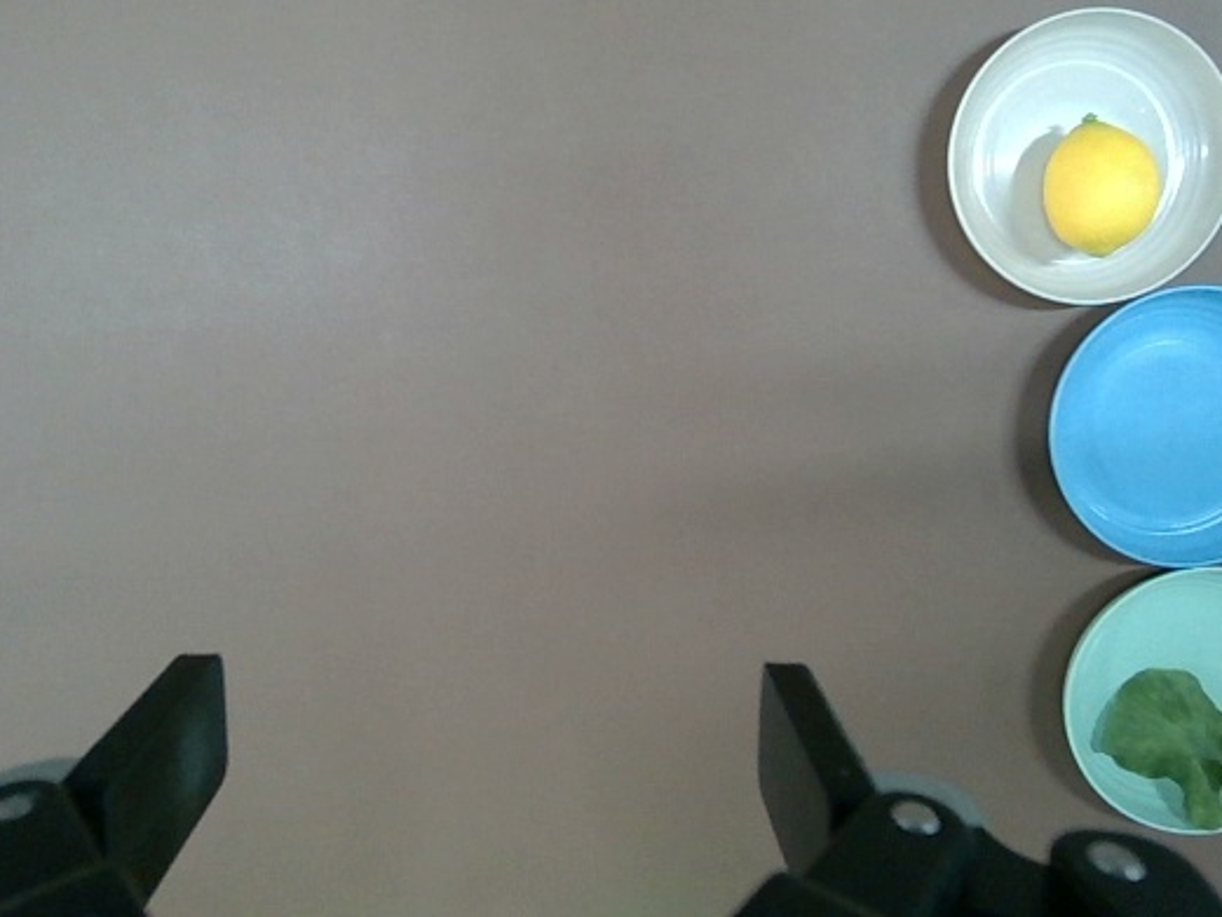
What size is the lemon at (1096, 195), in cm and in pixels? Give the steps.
Actual size ≈ 7.8 cm
Opposite edges: (1072, 244), (1129, 131)
Size in the image = √((1129 - 1072)² + (244 - 131)²) = 127 px
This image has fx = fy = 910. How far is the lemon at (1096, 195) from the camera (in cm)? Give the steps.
Depth = focal length × actual size / size in the image = 910 × 7.8 / 127 = 55.9 cm
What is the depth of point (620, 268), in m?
0.640
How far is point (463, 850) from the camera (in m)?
0.679
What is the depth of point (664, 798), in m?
0.675
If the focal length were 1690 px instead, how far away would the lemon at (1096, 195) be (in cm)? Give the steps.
Depth = focal length × actual size / size in the image = 1690 × 7.8 / 127 = 103.8 cm
